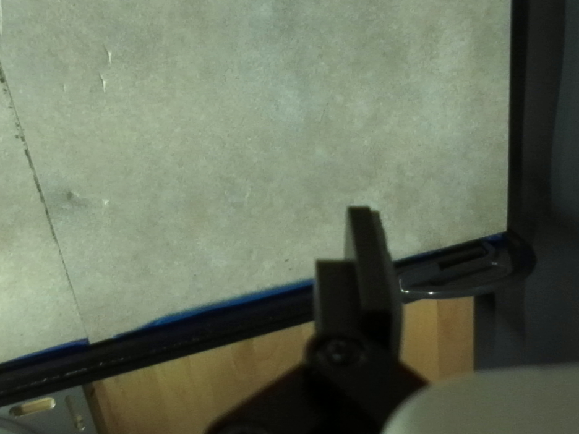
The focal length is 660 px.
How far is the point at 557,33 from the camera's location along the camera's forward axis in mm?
477

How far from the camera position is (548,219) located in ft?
1.78

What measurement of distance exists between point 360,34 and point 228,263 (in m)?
0.17

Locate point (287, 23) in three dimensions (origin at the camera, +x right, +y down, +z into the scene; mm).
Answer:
(-1, -113, 383)

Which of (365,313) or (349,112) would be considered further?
(349,112)

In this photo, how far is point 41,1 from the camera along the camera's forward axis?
0.34m

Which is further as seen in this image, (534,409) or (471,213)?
(471,213)

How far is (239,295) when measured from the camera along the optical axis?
0.45 metres

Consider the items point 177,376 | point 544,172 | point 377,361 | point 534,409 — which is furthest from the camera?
point 544,172

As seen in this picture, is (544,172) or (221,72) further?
(544,172)

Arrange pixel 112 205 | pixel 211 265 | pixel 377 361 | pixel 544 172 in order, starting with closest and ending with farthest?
pixel 377 361 → pixel 112 205 → pixel 211 265 → pixel 544 172

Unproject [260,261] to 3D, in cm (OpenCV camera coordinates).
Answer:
(-1.9, 3.0, 44.3)

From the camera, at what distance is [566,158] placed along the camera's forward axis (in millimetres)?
502

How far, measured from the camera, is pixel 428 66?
41.9 centimetres

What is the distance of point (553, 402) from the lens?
77 mm

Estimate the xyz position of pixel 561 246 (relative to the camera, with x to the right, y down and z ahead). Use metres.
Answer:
(0.221, 0.024, 0.535)

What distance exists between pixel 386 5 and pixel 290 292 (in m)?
0.20

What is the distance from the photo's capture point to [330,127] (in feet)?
1.37

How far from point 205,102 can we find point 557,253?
32.5 cm

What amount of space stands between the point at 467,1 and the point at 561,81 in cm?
12.8

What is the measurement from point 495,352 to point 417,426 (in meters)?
0.56

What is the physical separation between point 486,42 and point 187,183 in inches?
8.32

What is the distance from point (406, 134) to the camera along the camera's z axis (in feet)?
1.43
